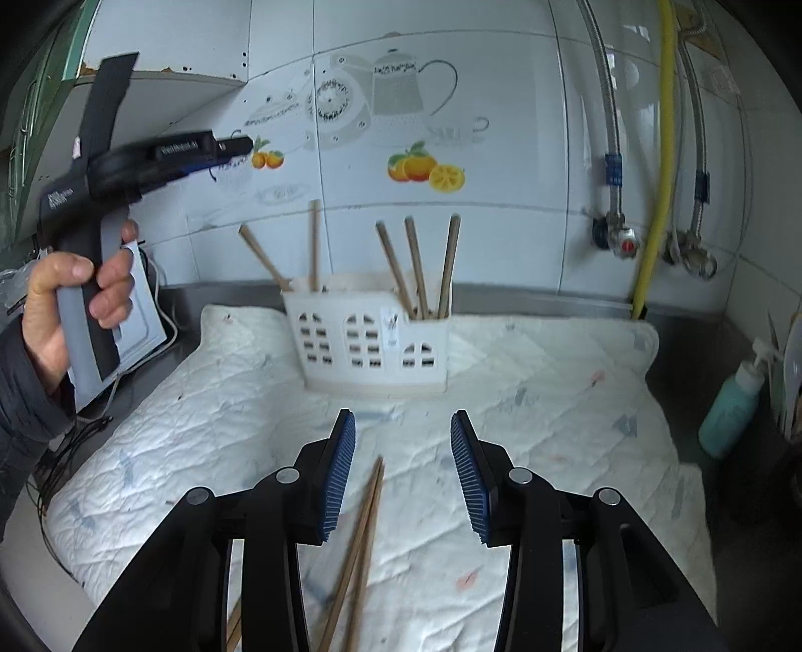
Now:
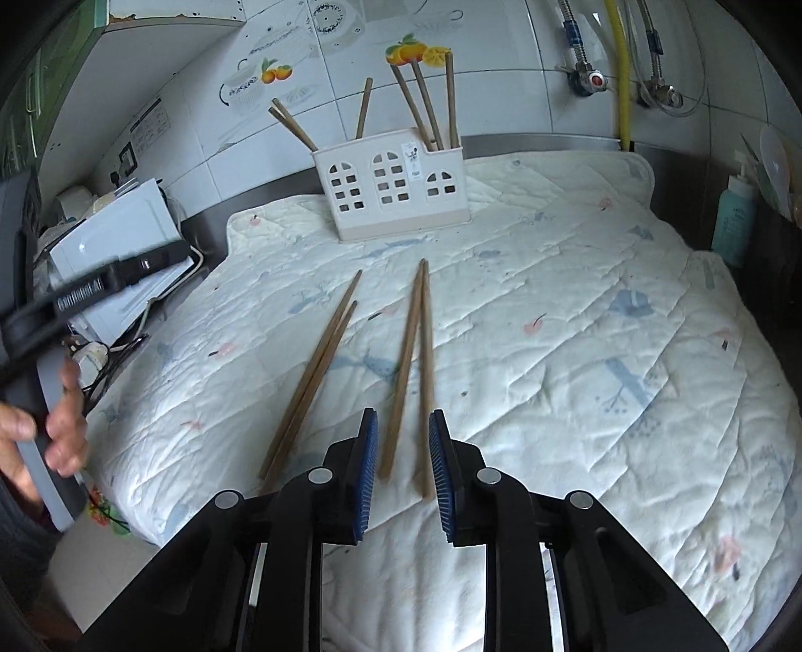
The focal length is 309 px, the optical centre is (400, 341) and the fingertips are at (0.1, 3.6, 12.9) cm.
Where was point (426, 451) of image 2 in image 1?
out of view
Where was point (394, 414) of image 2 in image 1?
[324, 640]
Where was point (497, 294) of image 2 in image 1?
[444, 529]
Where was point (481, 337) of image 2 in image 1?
[414, 583]
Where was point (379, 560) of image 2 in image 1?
out of view
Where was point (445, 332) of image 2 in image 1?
[381, 569]
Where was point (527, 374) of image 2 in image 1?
[444, 630]
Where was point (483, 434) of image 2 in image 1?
out of view
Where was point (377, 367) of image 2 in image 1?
[315, 591]
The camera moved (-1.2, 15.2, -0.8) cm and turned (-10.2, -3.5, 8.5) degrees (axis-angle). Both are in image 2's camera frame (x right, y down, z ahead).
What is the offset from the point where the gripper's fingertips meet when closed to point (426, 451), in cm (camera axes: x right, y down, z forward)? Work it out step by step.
Match in image 1: out of view, so can't triangulate
Depth ≈ 16.2 cm
Right of the camera ≈ 1.4 cm
Down from the camera ≈ 6.1 cm
Offset = (right, down, depth) - fingertips = (1.4, 6.1, 16.2) - (0.1, 3.6, 12.9) = (1.3, 2.5, 3.3) cm
If I closed now, would that point be between the fingertips? no
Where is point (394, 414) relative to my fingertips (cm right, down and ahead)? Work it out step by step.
Match in image 1: (324, 640)
Lens distortion: too large to triangulate
Depth ≈ 18.8 cm
Right of the camera = (x - centre x) · depth / focal length = (394 - 400) · 18.8 / 309 = -0.4 cm
Down from the camera = (y - centre y) · depth / focal length = (414 - 341) · 18.8 / 309 = 4.4 cm
Offset = (right, down, depth) - fingertips = (-0.4, 4.4, 18.8) - (0.1, 3.6, 12.9) = (-0.5, 0.8, 5.9) cm
If I closed now, would that point be between the fingertips? no
